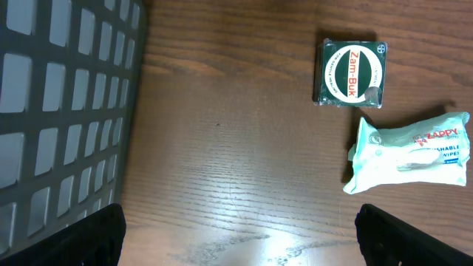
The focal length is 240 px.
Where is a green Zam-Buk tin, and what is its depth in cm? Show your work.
Position in the image: (350, 74)
Opposite edges: (316, 70), (385, 75)
Span in pixels = √((385 − 316)² + (75 − 70)²) = 69 px
Actual span ≈ 6.5 cm
Distance = focal length × actual span / span in pixels = 240 × 6.5 / 69 = 22.6 cm
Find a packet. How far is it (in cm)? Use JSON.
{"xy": [417, 152], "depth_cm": 22.5}
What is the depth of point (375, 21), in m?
0.249
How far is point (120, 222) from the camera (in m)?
0.097
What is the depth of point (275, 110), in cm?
26.5
